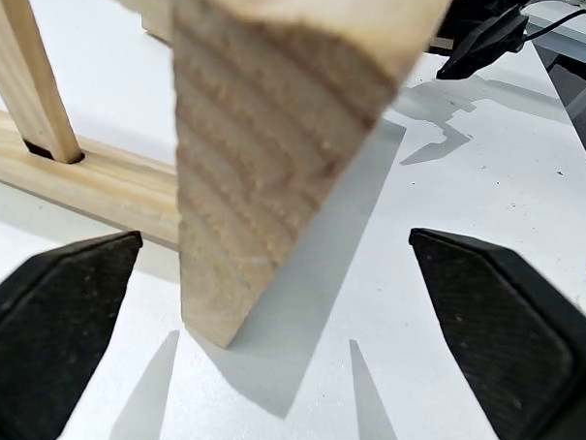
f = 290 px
1. depth from camera for point x=508, y=10
23.8 centimetres.
2. Estimate the camera's range to point x=296, y=173.
5.9 centimetres.
3. Tell me: point x=542, y=193 or point x=80, y=309, which is nearer the camera?
Point x=80, y=309.
